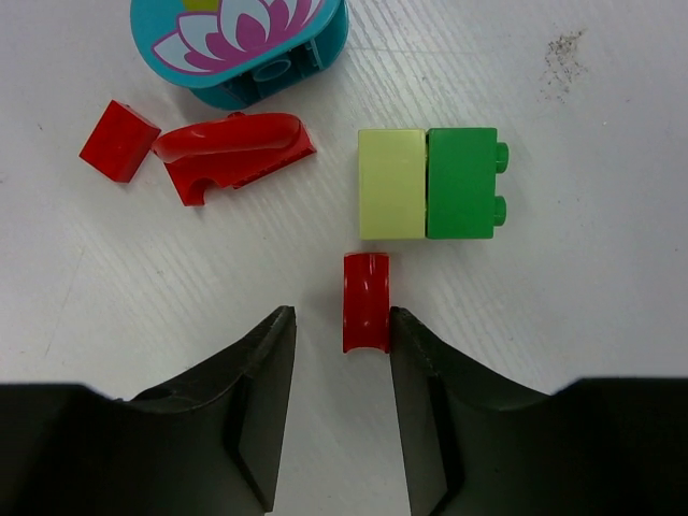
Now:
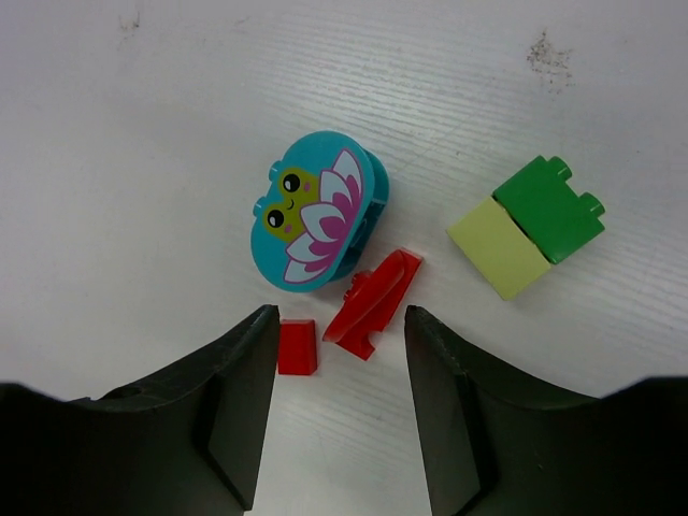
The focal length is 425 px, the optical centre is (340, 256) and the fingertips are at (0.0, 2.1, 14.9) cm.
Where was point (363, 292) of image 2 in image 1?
[227, 128]
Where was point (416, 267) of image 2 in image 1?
[303, 153]
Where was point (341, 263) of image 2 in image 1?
[229, 83]
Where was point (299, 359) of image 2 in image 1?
[114, 157]
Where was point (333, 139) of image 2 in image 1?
out of view
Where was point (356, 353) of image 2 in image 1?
[180, 192]
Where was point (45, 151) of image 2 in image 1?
out of view
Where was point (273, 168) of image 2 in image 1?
out of view
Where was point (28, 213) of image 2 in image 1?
out of view
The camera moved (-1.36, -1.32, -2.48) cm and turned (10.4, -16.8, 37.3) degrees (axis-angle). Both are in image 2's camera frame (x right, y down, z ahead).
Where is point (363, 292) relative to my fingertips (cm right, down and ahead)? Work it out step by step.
In image 1: (227, 128)
Lens distortion: small
With the camera's turn undone = (227, 128) rotated by (-10.4, 16.8, -37.3) degrees = (321, 257)
Disparity in x = 321 - 363 = -42 px
Pixels from centre = 321 - 340 = -19 px
Depth = (focal length * move right - pixels from centre * move ahead) / disparity = (425 * (-1.36) - (-19) * (-2.48)) / (-42) = (-578 - 47.12) / (-42) = -625.12 / (-42) = 14.9 cm
Right of the camera = (x - centre x) * depth / focal length = (363 - 340) * 14.9 / 425 = 0.8 cm
Down from the camera = (y - centre y) * depth / focal length = (292 - 256) * 14.9 / 425 = 1.3 cm
Offset = (right, down, depth) - fingertips = (0.8, 1.3, 14.9) - (0.0, 2.1, 14.9) = (0.8, -0.8, 0.0) cm
Is that point where the fingertips would close? maybe
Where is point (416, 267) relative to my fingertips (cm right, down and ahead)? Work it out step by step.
In image 1: (303, 153)
Lens distortion: small
With the camera's turn undone = (303, 153) rotated by (-10.4, 16.8, -37.3) degrees = (390, 231)
Disparity in y = 231 - 267 = -36 px
Pixels from centre = 231 - 256 = -25 px
Depth = (focal length * move down - pixels from centre * move ahead) / disparity = (425 * (-1.32) - (-25) * (-2.48)) / (-36) = (-561 - 62) / (-36) = -623 / (-36) = 17.3 cm
Right of the camera = (x - centre x) * depth / focal length = (416 - 340) * 17.3 / 425 = 3.1 cm
Down from the camera = (y - centre y) * depth / focal length = (267 - 256) * 17.3 / 425 = 0.4 cm
Offset = (right, down, depth) - fingertips = (3.1, 0.4, 17.3) - (0.0, 2.1, 14.9) = (3.1, -1.7, 2.4) cm
Is that point where the fingertips would close? no
